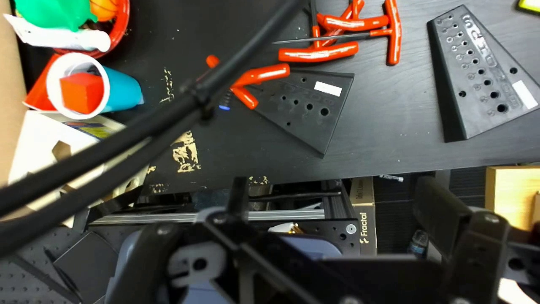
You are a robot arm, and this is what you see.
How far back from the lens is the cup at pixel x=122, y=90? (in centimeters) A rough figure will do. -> 51 centimeters, roughly.
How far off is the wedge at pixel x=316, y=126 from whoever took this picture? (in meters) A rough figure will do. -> About 0.51 meters from the camera.
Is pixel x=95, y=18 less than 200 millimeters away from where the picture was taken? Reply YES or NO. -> NO
